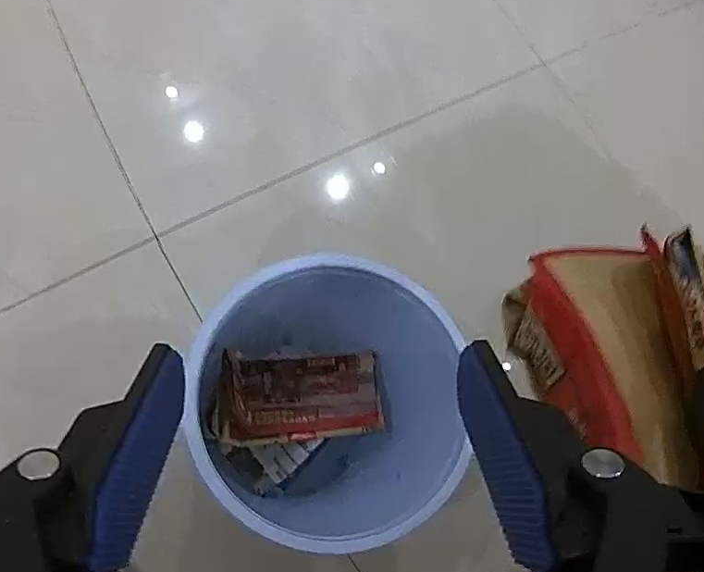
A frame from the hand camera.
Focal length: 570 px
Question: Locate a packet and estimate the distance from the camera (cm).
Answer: (304, 393), 56.9 cm

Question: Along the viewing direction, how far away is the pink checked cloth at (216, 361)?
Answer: I can't find the pink checked cloth in this picture.

